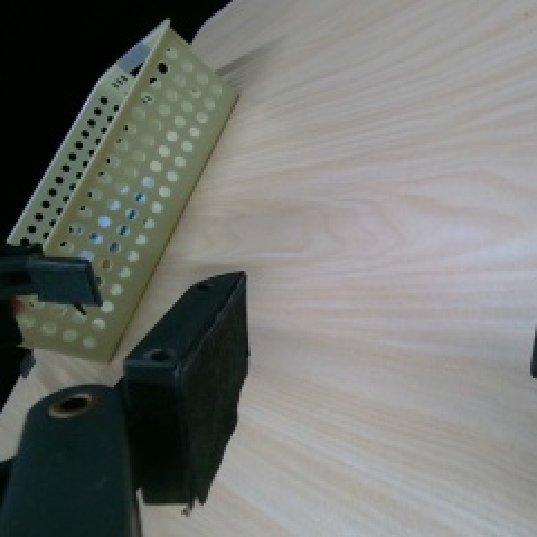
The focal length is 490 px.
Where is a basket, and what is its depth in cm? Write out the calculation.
Position in the image: (106, 206)
Edges: (36, 348), (185, 40)
Apparent size = √((185 − 36)² + (348 − 40)²) = 342 px
True size ≈ 27.4 cm
Depth = focal length × true size ÷ apparent size = 490 × 27.4 ÷ 342 = 39.3 cm
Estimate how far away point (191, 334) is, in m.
0.074
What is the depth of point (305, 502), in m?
0.192
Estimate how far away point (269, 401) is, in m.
0.234
